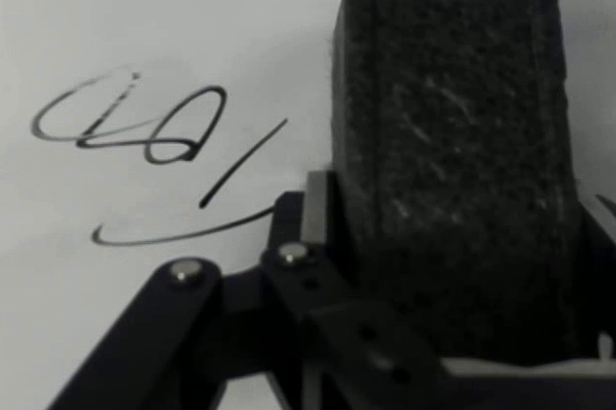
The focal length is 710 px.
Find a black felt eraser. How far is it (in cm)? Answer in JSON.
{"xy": [452, 102], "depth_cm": 14.4}
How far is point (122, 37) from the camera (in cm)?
16.7
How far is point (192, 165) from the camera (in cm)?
16.9
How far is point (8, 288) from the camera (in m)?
0.15
